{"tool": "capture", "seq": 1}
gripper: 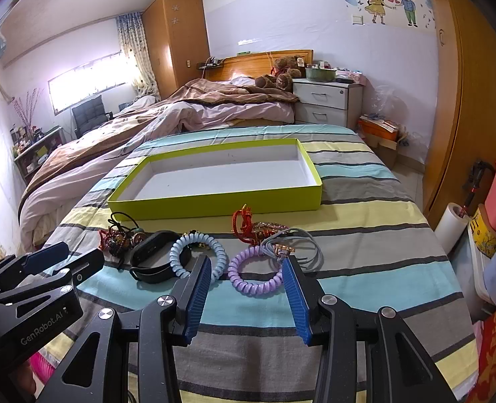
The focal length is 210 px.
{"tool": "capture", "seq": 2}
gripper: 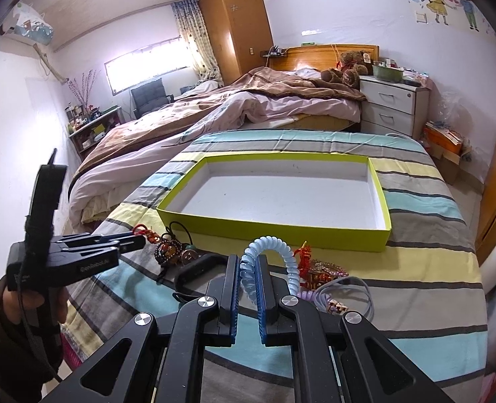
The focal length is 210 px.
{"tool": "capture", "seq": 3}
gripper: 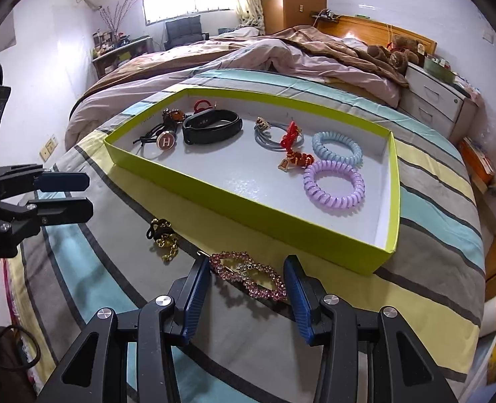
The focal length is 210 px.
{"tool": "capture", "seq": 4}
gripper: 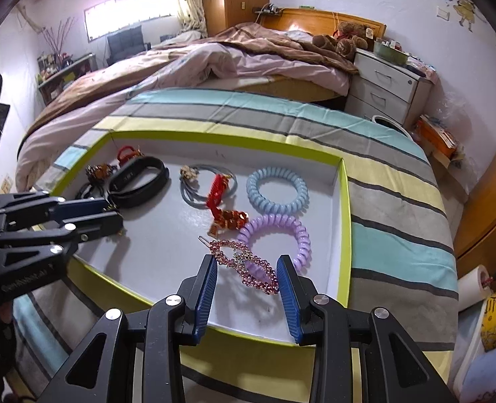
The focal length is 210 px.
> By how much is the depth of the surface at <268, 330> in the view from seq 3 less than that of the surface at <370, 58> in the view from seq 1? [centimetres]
97.4 cm
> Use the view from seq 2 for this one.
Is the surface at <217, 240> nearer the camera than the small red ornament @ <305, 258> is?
no
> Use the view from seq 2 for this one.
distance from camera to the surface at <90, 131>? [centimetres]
about 195.8 cm
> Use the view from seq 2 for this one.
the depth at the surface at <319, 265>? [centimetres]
about 17.8 cm
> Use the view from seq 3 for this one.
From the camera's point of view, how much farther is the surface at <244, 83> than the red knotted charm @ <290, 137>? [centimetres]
about 17.1 cm
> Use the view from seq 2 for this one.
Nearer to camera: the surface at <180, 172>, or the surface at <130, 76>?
the surface at <180, 172>
